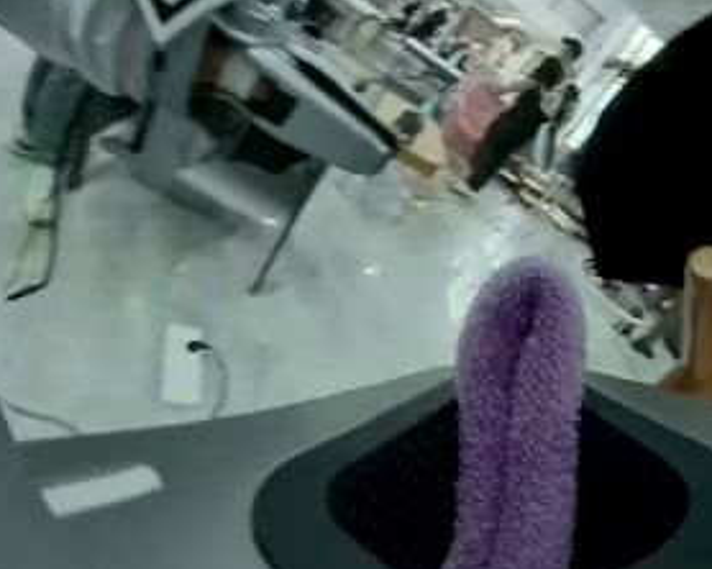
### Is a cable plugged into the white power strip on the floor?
Yes, a dark cable is plugged into one end of it.

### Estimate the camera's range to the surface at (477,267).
2.46 metres

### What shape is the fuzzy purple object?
Long with a rounded end

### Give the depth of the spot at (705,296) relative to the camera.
0.10 metres

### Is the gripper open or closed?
It can't be clearly told from this view

